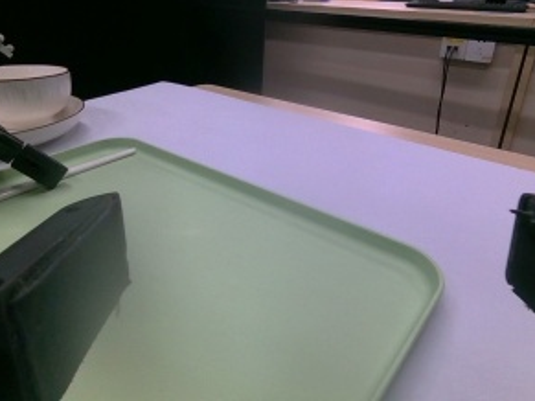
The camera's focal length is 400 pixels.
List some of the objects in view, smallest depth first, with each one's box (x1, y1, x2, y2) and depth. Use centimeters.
1. white saucer: [7, 97, 85, 145], 46.4 cm
2. white power socket: [439, 37, 496, 64], 137.7 cm

